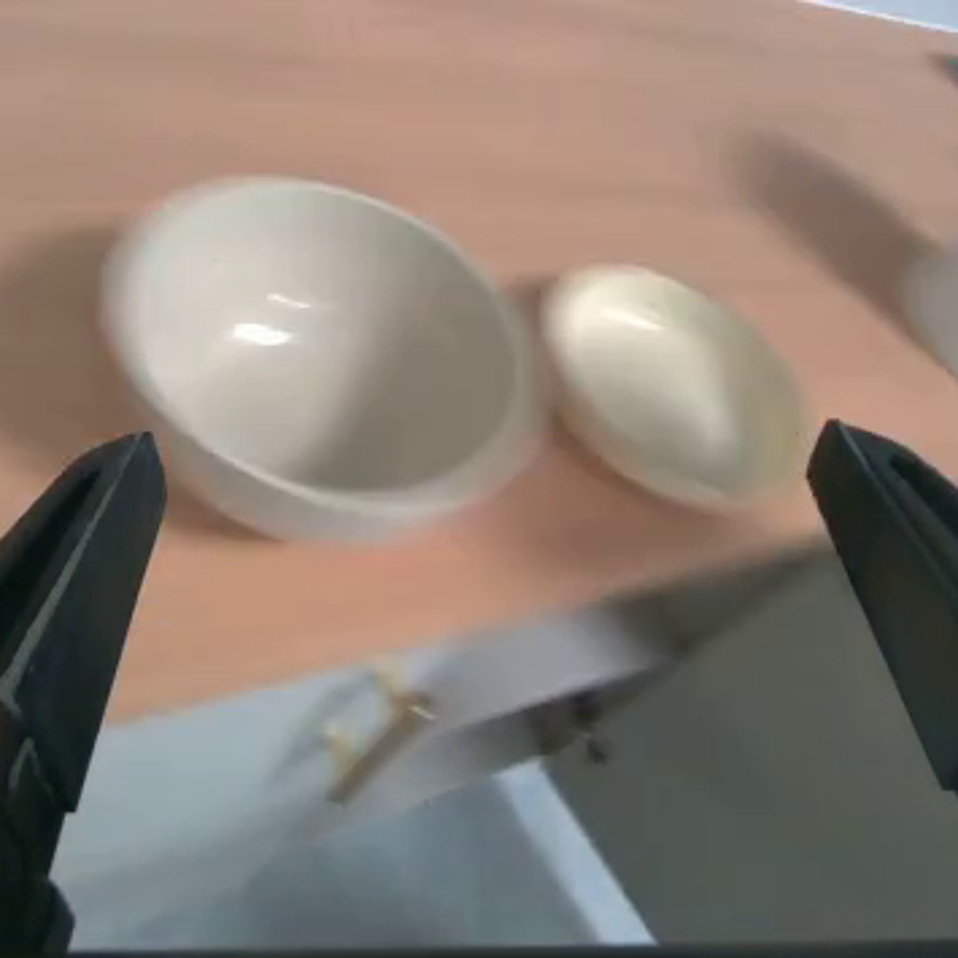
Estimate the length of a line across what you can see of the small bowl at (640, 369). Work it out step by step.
Physical span ≈ 15.0 cm
Edges: (549, 306), (795, 476)
Span in the image = sqrt((795 - 549)^2 + (476 - 306)^2) = 299 px
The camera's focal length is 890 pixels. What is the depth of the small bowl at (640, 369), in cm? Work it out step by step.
Depth = focal length * physical span / span in the image = 890 * 15.0 / 299 = 44.6 cm
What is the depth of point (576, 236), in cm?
52.2
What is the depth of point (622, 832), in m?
0.998
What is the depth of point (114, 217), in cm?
39.5
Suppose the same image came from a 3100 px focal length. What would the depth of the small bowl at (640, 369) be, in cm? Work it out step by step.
Depth = focal length * physical span / span in the image = 3100 * 15.0 / 299 = 155.5 cm
